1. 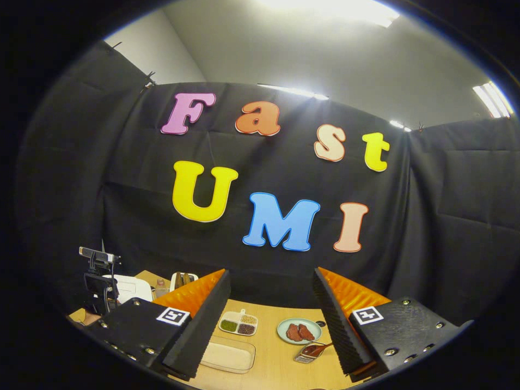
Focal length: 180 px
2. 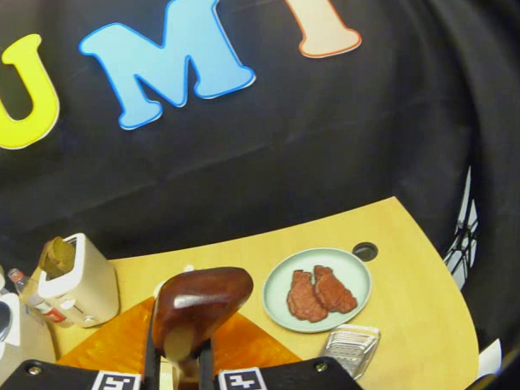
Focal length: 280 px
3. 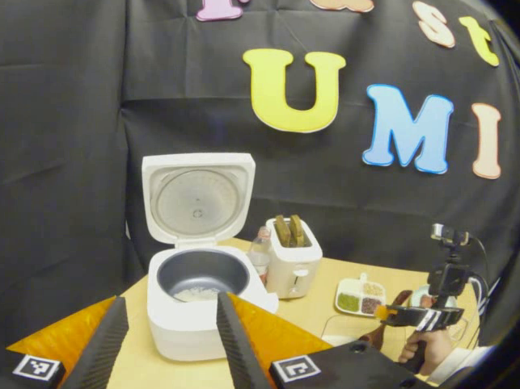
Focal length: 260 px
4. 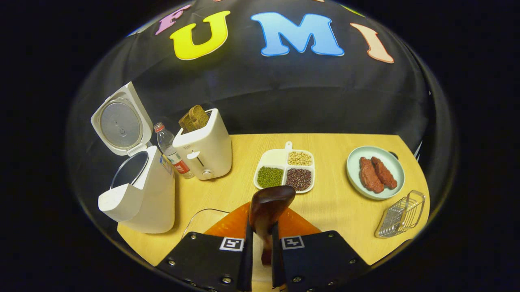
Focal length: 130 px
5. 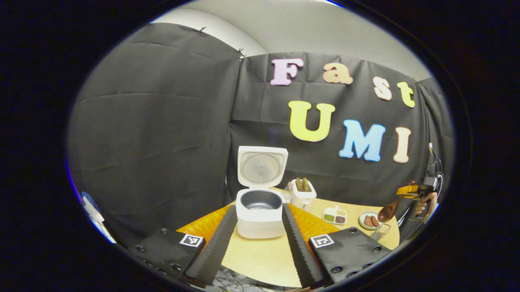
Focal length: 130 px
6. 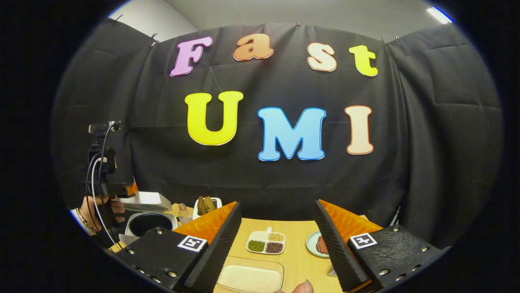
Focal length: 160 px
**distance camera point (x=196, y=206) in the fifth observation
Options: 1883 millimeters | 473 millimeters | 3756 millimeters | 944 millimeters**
944 millimeters

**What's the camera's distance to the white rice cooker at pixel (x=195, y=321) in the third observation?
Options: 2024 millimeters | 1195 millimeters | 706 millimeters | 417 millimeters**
417 millimeters

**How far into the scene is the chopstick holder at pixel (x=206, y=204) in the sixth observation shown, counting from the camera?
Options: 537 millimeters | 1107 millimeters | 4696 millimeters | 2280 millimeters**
537 millimeters

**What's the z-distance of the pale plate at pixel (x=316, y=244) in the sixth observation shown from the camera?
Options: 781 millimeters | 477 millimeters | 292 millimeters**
477 millimeters

